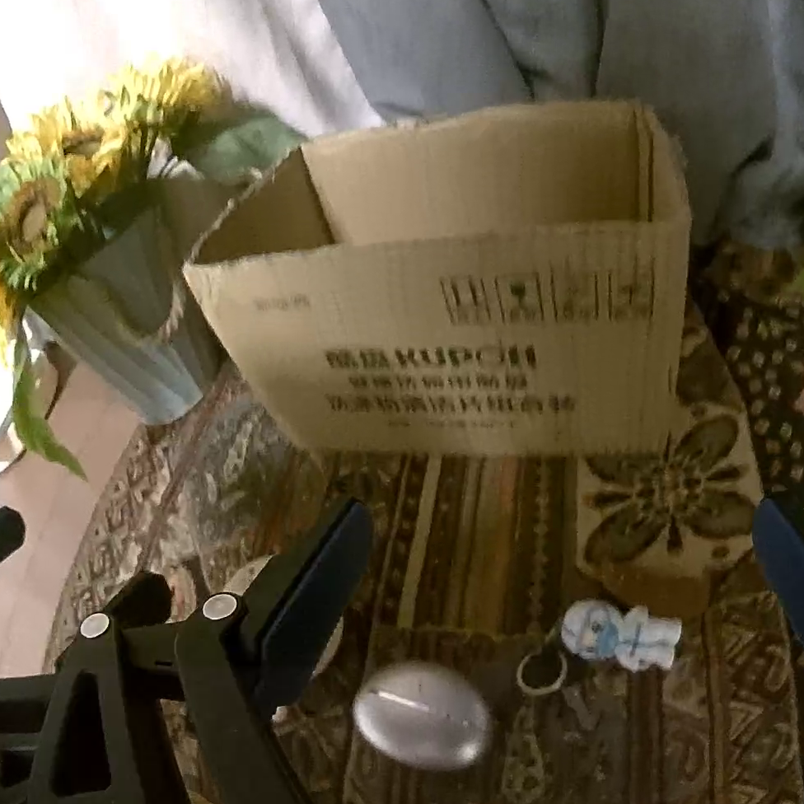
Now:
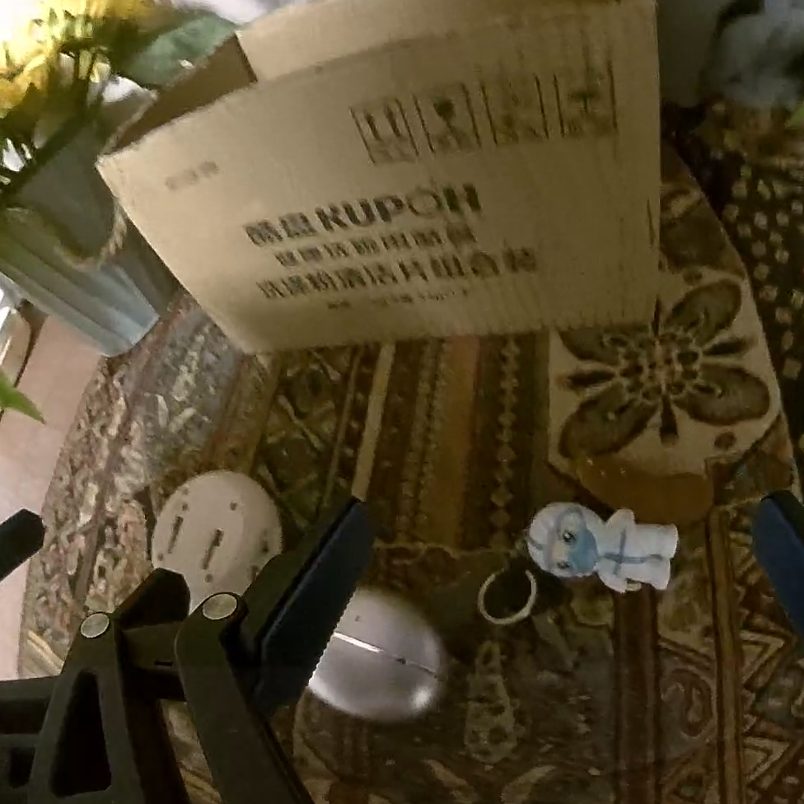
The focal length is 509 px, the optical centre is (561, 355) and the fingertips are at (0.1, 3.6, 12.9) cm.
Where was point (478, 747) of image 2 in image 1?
[513, 792]
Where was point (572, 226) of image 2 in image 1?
[607, 381]
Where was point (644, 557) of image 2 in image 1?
[654, 643]
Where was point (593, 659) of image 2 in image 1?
[610, 722]
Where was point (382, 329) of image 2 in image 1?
[430, 444]
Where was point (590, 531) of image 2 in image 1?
[613, 623]
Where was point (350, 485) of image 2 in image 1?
[403, 576]
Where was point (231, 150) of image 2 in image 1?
[324, 290]
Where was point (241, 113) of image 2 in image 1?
[340, 263]
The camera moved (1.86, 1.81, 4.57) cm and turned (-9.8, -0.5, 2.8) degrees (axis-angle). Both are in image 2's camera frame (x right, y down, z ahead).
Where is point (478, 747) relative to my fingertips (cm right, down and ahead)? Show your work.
Same point in image 1: (513, 792)
Lens distortion: too large to triangulate
Depth by eye ≈ 13.6 cm
Right of the camera ≈ -2.9 cm
Down from the camera ≈ 13.6 cm
From the fingertips = (right, down, depth) - fingertips = (-2.9, 13.6, 13.6) - (0.1, 3.6, 12.9) = (-3.0, 10.0, 0.7) cm
Between the fingers? no
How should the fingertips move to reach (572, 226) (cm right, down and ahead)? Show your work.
Same point in image 1: (607, 381)
Lens distortion: small
With the camera's turn undone = (607, 381) rotated by (9.8, 0.5, -2.8) degrees = (611, 291)
Disparity in y = 291 - 226 = 65 px
Pixels from centre = 291 - 355 = -64 px
Depth = (focal length * move down - pixels from centre * move ahead) / disparity = (509 * 1.81 - (-64) * 4.57) / 65 = (921.29 - (-292.48)) / 65 = 1213.77 / 65 = 18.7 cm
Right of the camera = (x - centre x) * depth / focal length = (572 - 561) * 18.7 / 509 = 0.4 cm
Down from the camera = (y - centre y) * depth / focal length = (226 - 355) * 18.7 / 509 = -4.7 cm
From the fingertips = (right, down, depth) - fingertips = (0.4, -4.7, 18.7) - (0.1, 3.6, 12.9) = (0.3, -8.3, 5.8) cm
Between the fingers? no
